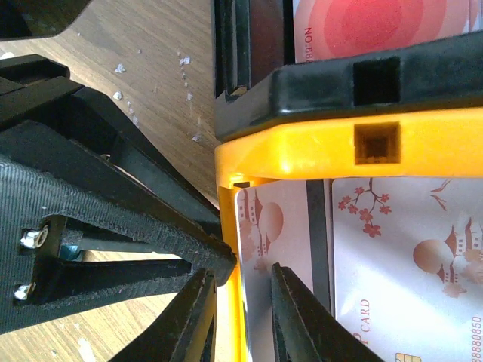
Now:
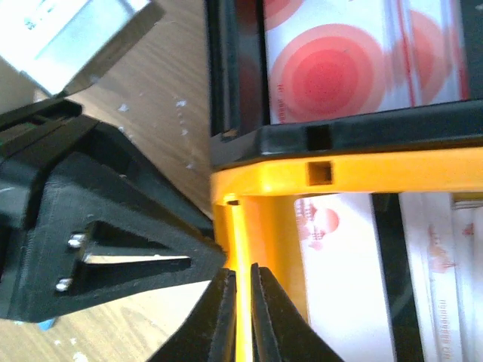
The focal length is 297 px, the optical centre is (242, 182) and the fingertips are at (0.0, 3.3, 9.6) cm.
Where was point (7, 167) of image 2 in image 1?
out of view
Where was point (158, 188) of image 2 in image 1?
[152, 170]
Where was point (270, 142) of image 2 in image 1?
[292, 92]
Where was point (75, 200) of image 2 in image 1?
[21, 188]
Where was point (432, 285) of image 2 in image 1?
out of view
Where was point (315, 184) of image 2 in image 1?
[366, 162]
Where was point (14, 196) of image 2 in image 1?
out of view
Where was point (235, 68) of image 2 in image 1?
[245, 0]
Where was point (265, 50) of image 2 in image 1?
out of view
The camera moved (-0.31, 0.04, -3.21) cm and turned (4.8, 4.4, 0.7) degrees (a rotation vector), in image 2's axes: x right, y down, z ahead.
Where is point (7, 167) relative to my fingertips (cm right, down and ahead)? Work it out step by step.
Same point in image 1: out of view, so can't triangulate
Depth by eye ≈ 8.1 cm
Right of the camera = (x - centre x) · depth / focal length = (7 - 242) · 8.1 / 297 = -6.4 cm
Down from the camera = (y - centre y) · depth / focal length = (167 - 182) · 8.1 / 297 = -0.4 cm
Offset = (right, down, depth) - fingertips = (-6.4, -0.4, 8.1) - (0.0, 3.3, 9.6) = (-6.4, -3.7, -1.5) cm
Between the fingers? no
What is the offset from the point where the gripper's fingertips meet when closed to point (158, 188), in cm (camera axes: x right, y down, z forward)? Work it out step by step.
Same point in image 1: (152, 170)
Lens distortion: small
With the camera's turn undone = (152, 170) rotated by (-4.8, -4.4, -0.7) degrees = (126, 196)
Shift in x = 126 - 158 = -32 px
Pixels from centre = 126 - 242 = -116 px
Depth = (focal length · move right - pixels from centre · move ahead) / shift = (297 · (-0.31) - (-116) · (-3.21)) / (-32) = (-92.07 - 372.36) / (-32) = -464.43 / (-32) = 14.5 cm
Right of the camera = (x - centre x) · depth / focal length = (158 - 242) · 14.5 / 297 = -4.1 cm
Down from the camera = (y - centre y) · depth / focal length = (188 - 182) · 14.5 / 297 = 0.3 cm
Offset = (right, down, depth) - fingertips = (-4.1, 0.3, 14.5) - (0.0, 3.3, 9.6) = (-4.1, -3.0, 4.9) cm
Between the fingers? no
